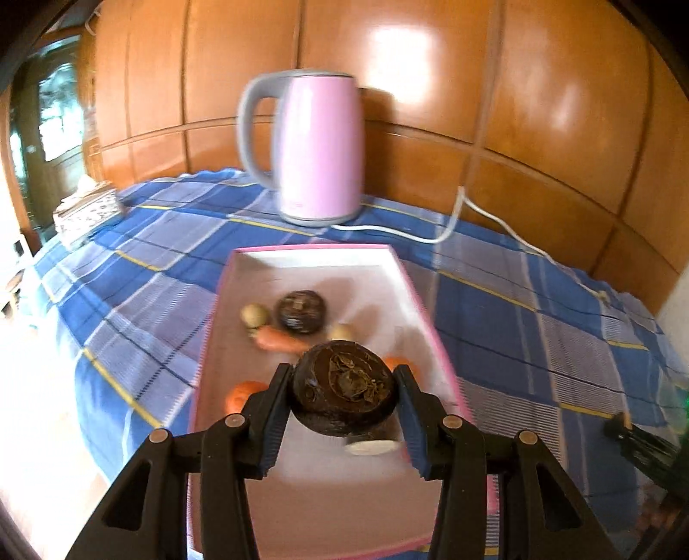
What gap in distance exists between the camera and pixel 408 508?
0.13 metres

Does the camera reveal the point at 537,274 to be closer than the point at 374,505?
No

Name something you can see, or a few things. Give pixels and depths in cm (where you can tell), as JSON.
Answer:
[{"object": "patterned tissue box", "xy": [86, 209]}, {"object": "grey handle", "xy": [246, 136], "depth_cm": 29.4}]

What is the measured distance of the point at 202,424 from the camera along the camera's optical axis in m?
0.15

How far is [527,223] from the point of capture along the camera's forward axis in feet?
1.41

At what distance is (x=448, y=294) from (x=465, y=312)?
0.103ft

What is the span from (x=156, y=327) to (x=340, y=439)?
21.1 cm

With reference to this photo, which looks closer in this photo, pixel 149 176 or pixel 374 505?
pixel 374 505

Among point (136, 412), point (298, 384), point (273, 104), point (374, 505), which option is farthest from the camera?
point (273, 104)

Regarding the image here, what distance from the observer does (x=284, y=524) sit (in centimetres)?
11.8

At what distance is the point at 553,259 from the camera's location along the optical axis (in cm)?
44.3

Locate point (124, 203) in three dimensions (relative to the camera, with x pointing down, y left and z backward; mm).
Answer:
(-258, 584, -496)

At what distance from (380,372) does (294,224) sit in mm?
339

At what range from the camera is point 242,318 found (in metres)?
0.24

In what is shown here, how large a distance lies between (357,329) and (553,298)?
0.34m

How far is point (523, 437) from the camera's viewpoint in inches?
2.41

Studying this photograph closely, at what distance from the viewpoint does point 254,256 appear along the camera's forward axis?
29.1 cm

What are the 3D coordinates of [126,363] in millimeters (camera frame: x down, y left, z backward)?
(61, 206, -186)
